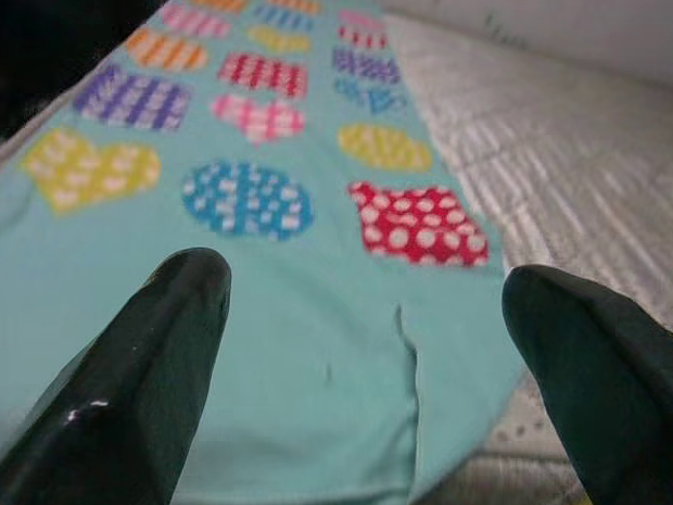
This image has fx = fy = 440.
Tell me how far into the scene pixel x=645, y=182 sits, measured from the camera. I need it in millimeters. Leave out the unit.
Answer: 756
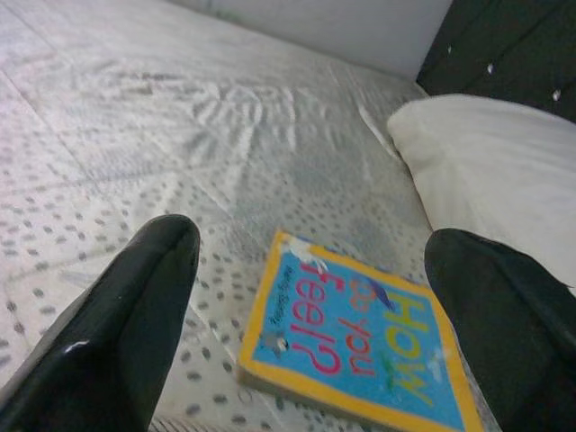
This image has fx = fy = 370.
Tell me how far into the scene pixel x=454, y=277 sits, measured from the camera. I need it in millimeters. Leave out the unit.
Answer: 90
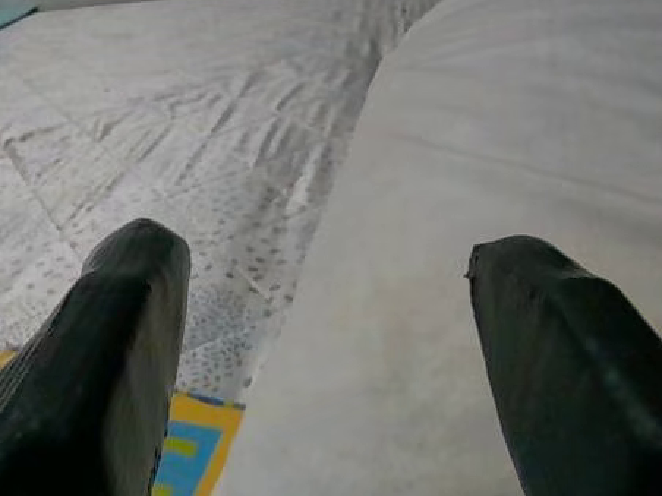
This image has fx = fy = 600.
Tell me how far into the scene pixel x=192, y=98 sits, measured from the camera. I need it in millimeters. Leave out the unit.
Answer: 795
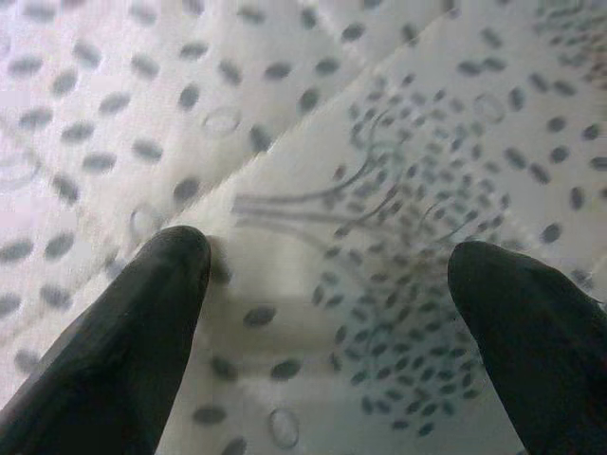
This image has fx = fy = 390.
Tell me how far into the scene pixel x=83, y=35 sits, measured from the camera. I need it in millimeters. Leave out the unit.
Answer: 115
